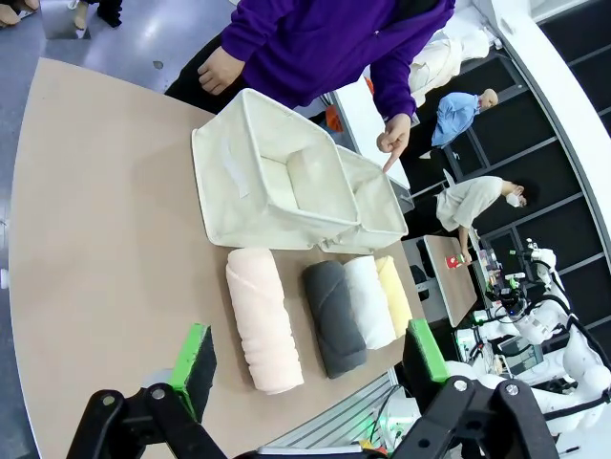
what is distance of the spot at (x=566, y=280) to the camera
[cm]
Seen from the camera, the spot at (x=566, y=280) lies at a depth of 338.4 centimetres.
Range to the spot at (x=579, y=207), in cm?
The distance from the camera to the spot at (x=579, y=207) is 338.0 centimetres.
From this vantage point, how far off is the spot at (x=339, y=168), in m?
The spot at (x=339, y=168) has a depth from the camera of 0.719 metres.
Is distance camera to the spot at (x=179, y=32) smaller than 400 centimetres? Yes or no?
Yes
